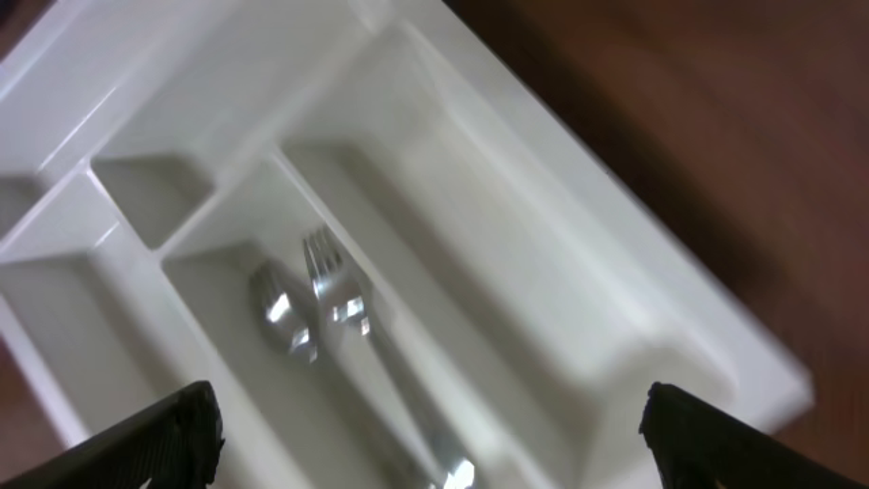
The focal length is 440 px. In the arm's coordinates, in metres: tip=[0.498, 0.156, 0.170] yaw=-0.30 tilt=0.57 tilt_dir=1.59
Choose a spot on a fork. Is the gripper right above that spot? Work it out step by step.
Fork: pixel (340, 279)
Spot straight below the gripper: (488, 332)
Offset right in the image ≈ -0.095 m
Offset up in the image ≈ 0.031 m
Image right, in the arm's axes = (cos(yaw), sin(yaw)) = (cos(-0.30), sin(-0.30)) = (0.955, -0.296)
Image up, in the arm's axes = (-sin(yaw), cos(yaw)) = (0.296, 0.955)
Move = offset right × image right + offset up × image up = -0.095 × (0.955, -0.296) + 0.031 × (0.296, 0.955) = (-0.082, 0.058) m
Target = tip + move = (0.498, 0.156) + (-0.082, 0.058) = (0.416, 0.214) m
Distance to move = √((-0.082)² + 0.058²) = 0.100 m
Lined up (within 0.02 m)? 0.100 ≥ 0.02, so no
